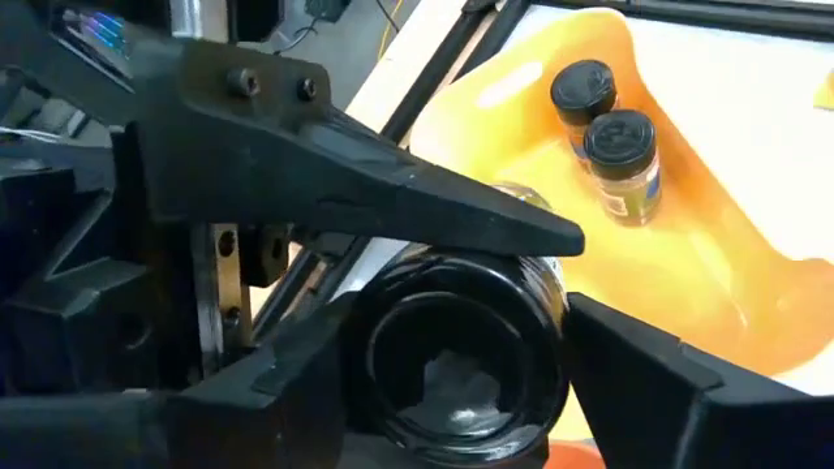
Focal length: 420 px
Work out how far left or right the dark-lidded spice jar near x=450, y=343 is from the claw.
left by 6 millimetres
